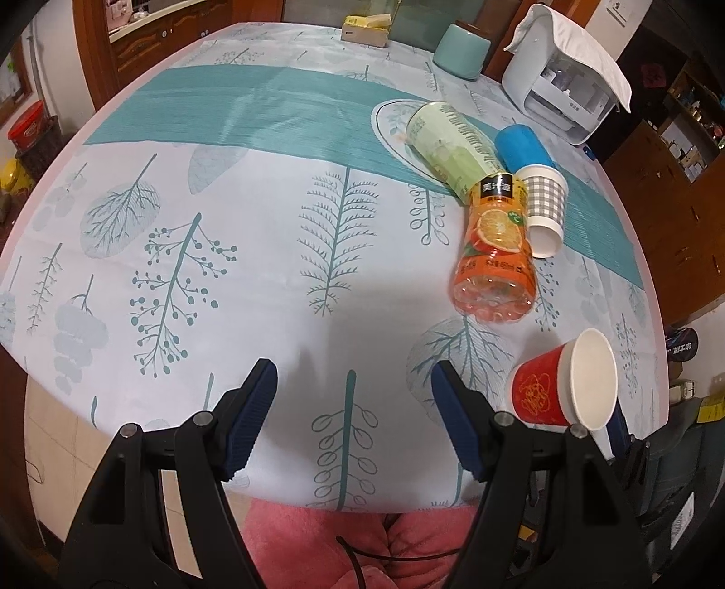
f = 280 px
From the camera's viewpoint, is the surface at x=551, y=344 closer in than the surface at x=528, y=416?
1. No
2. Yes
1
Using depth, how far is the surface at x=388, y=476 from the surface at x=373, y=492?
1.5 cm
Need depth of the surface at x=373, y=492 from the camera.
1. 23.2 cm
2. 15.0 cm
2
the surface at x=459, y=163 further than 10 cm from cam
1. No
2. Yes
2
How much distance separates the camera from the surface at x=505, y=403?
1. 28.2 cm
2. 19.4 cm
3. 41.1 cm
2
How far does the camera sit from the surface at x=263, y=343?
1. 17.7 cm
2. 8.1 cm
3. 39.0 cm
1
